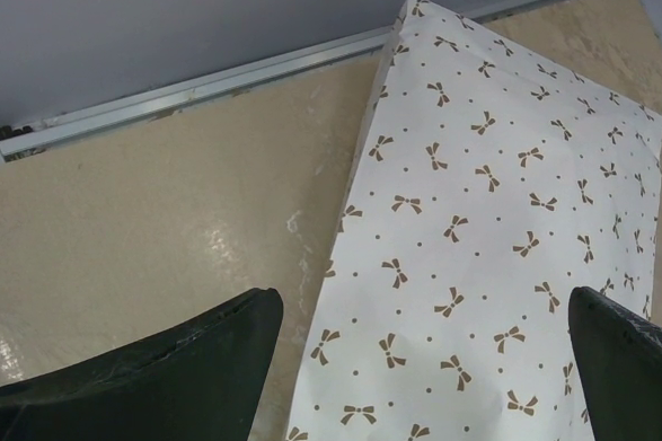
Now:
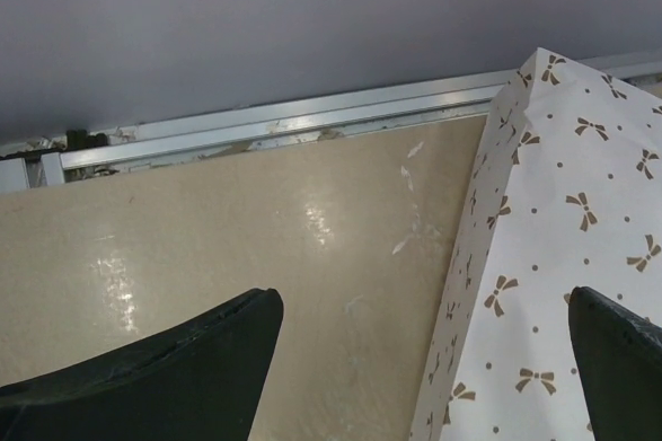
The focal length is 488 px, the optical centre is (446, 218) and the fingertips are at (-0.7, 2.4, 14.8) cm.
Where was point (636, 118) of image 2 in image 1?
[481, 44]
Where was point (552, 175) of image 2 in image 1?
[424, 93]
